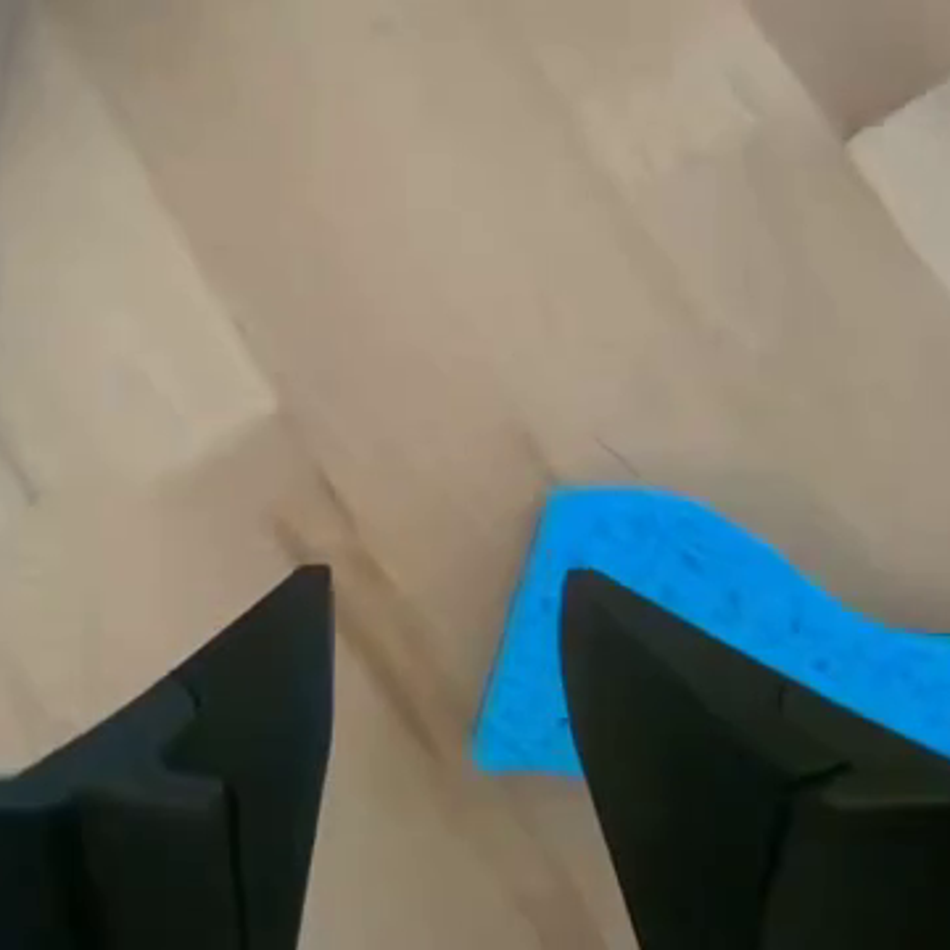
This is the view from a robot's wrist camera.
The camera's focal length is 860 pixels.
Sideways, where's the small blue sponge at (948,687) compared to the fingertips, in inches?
Close to 4.1 in right.
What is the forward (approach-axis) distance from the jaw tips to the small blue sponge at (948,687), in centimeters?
Looks like 4.9 cm.
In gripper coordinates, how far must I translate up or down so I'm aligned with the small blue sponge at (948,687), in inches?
The gripper should go 1.7 in down.
